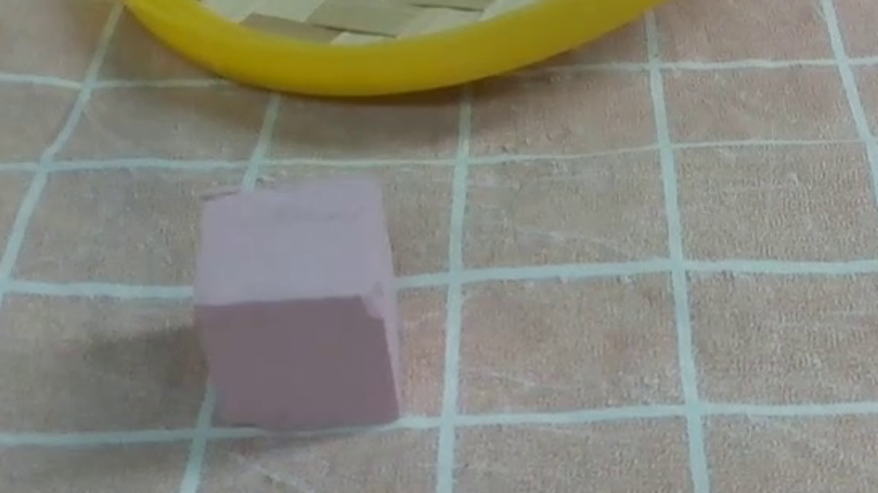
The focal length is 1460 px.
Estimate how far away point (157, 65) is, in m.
0.380
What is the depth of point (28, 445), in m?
0.287
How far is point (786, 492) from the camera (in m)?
0.270
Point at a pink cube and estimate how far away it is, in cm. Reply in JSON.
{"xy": [294, 239], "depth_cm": 27.6}
